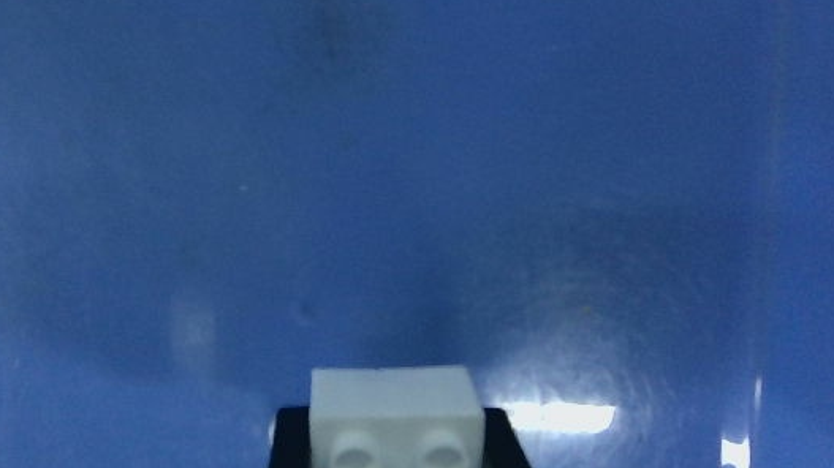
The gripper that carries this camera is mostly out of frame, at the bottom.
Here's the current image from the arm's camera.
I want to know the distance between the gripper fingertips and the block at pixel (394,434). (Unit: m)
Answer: 0.025 m.
